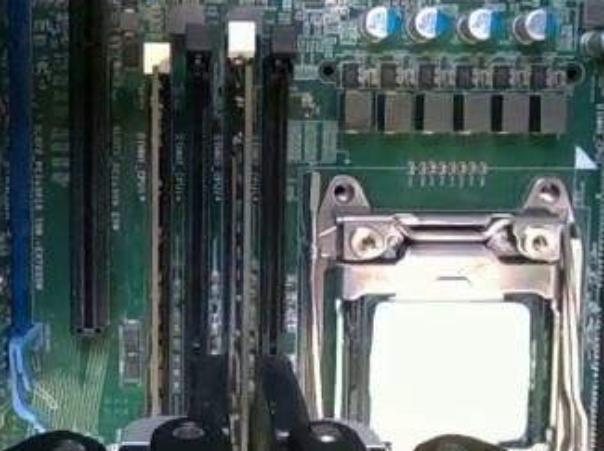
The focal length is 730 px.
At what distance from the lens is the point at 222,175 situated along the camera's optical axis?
7.53 inches

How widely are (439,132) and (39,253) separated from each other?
0.363 ft

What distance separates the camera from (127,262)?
0.19 meters

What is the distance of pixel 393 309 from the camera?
202mm

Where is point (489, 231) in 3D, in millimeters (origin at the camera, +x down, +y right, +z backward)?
(1, 49, -206)

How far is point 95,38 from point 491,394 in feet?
0.47

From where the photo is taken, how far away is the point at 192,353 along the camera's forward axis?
0.20m

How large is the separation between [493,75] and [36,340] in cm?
14.2

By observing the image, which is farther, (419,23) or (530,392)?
(530,392)

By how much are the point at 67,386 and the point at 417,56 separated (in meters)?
0.13

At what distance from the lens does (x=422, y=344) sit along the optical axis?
0.20m

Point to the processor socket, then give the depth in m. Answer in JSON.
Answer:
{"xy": [448, 333], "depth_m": 0.205}

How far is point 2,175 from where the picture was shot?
0.17 meters

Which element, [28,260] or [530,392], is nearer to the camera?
[28,260]

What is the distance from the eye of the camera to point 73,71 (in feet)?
0.60

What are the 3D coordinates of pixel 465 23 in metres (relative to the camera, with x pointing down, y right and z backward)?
(-0.052, 0.042, -0.193)

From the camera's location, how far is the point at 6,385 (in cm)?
18.1
